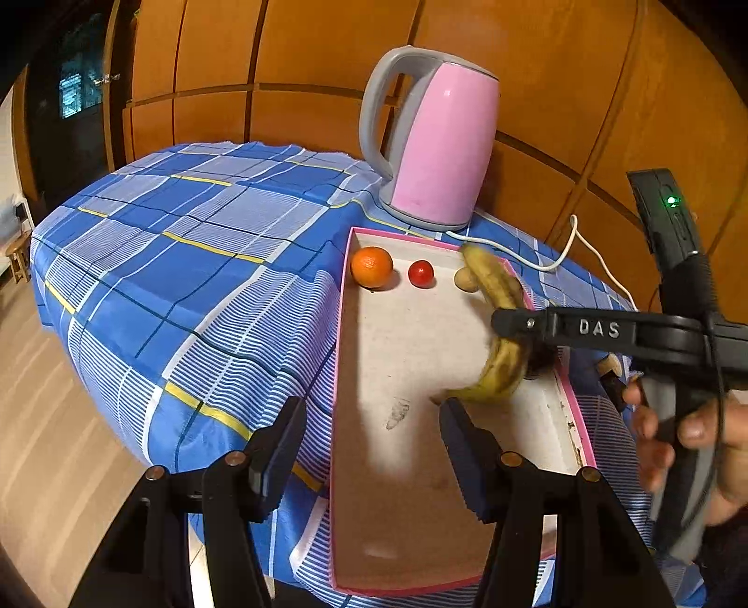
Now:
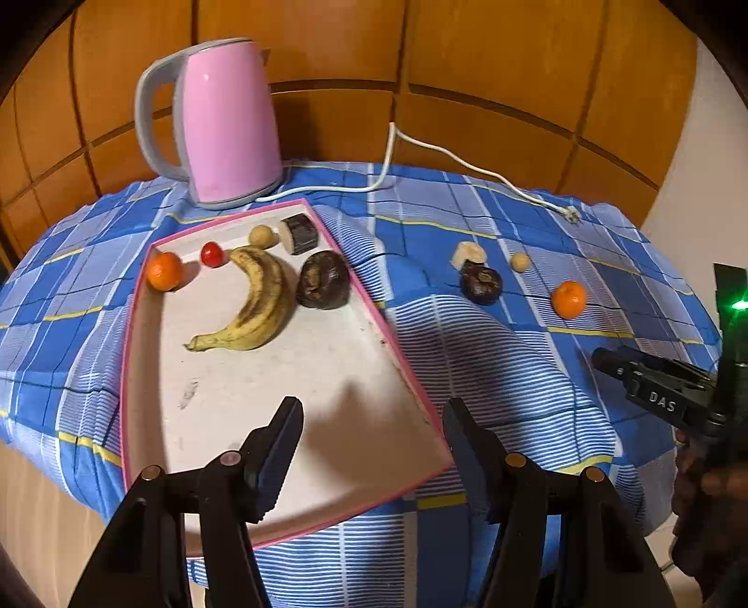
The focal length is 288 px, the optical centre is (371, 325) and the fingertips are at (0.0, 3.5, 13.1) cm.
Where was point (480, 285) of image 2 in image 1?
[622, 400]
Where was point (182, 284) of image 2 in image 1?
[382, 288]
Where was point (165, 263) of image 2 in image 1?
[382, 260]
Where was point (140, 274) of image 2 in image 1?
[343, 257]
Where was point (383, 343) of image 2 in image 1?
[570, 425]
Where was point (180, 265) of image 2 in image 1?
[390, 269]
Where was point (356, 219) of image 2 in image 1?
[538, 296]
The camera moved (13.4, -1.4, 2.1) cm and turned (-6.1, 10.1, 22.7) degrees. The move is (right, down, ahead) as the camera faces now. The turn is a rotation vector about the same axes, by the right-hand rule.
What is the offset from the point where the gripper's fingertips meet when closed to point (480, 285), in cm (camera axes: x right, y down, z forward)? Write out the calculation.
Same point in image 1: (622, 400)
Lens distortion: too large to triangulate
Estimated depth ≈ 24.5 cm
Right of the camera ≈ 9.8 cm
Down from the camera ≈ -3.6 cm
Offset = (right, down, depth) - fingertips = (9.8, -3.6, 24.5) - (0.0, 3.5, 13.1) = (9.8, -7.1, 11.4) cm
Between the fingers? no
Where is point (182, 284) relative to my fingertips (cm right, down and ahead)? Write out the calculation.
Same point in image 1: (382, 288)
Lens distortion: too large to triangulate
Estimated depth ≈ 24.1 cm
Right of the camera ≈ -18.9 cm
Down from the camera ≈ -4.1 cm
Offset = (right, down, depth) - fingertips = (-18.9, -4.1, 24.1) - (0.0, 3.5, 13.1) = (-18.9, -7.6, 11.0) cm
Between the fingers? no
